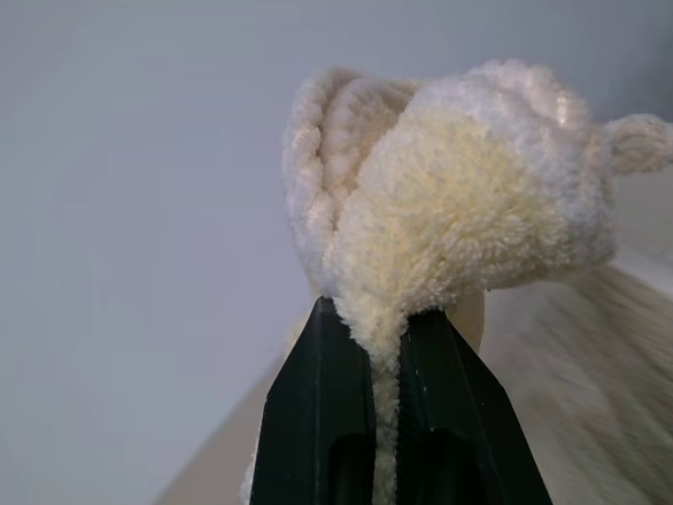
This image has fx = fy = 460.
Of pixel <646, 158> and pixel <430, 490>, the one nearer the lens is pixel <430, 490>.
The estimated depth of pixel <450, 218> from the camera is 69 mm.
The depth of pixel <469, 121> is 74 mm.
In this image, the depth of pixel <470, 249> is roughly 70 mm.
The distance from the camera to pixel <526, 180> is 69 mm.
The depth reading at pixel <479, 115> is 74 mm.
